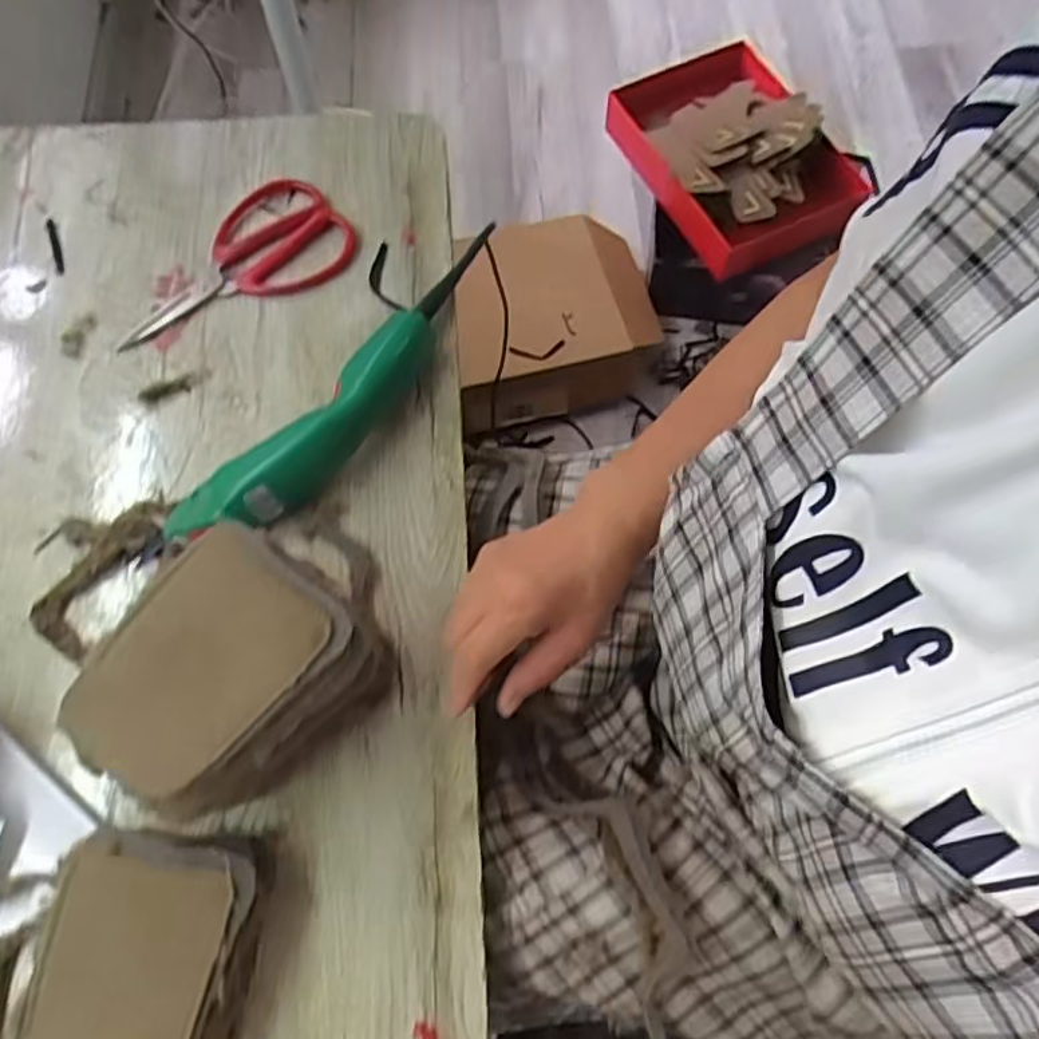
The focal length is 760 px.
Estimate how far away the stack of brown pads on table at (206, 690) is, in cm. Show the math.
Edge pixels: (95, 773), (361, 545)
True size across the view: about 19.3 cm
Apparent size = sqrt((361 - 95)^2 + (773 - 545)^2) = 350 px
Depth = focal length * true size / apparent size = 760 * 19.3 / 350 = 41.9 cm
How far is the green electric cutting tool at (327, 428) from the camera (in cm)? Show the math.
Edge pixels: (161, 530), (493, 231)
True size across the view: about 30.2 cm
Apparent size = sqrt((493 - 161)^2 + (530 - 231)^2) = 447 px
Depth = focal length * true size / apparent size = 760 * 30.2 / 447 = 51.3 cm
